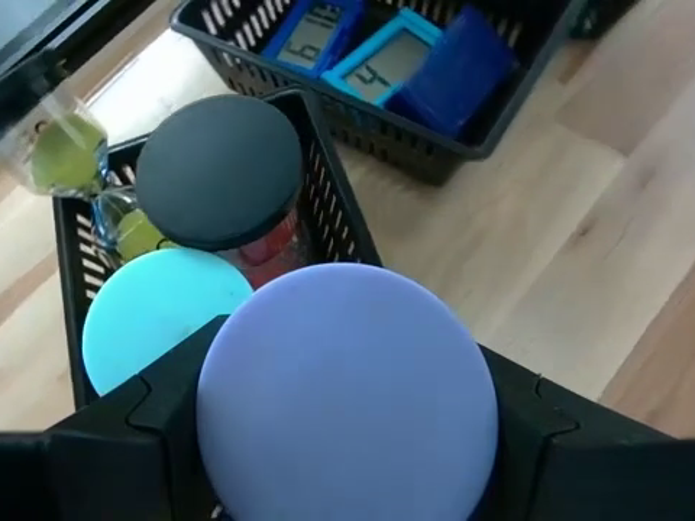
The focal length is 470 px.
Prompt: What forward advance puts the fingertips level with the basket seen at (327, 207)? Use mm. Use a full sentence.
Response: The fingertips would draw level with the basket seen at (327, 207) after a forward move of 84 mm.

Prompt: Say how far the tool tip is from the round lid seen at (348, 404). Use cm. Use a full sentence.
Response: The separation between the fingertips and the round lid seen at (348, 404) measures 4.4 cm.

